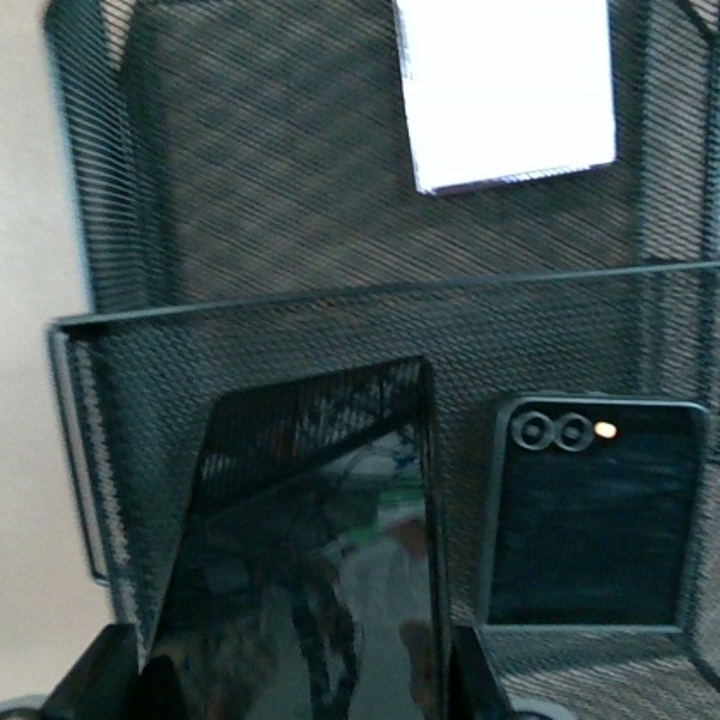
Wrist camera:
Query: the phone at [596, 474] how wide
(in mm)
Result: 69 mm
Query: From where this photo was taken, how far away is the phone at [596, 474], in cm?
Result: 21.6 cm
